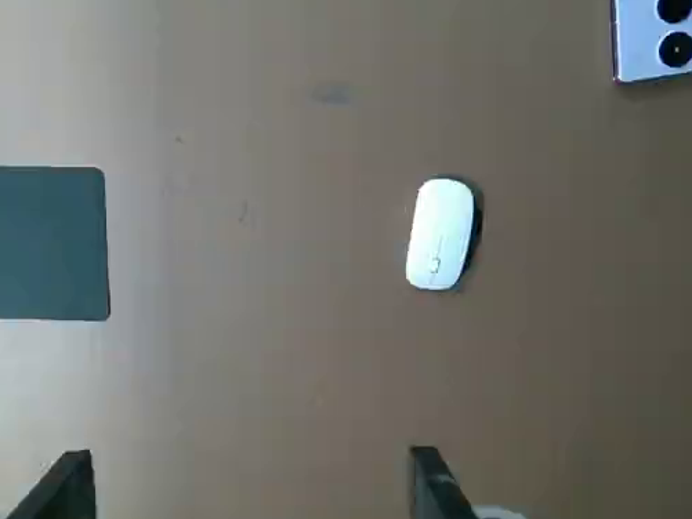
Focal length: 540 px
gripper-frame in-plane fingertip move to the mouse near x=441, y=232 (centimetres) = 16.1 to the right; 4.3 up
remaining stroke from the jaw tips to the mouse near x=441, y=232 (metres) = 0.380
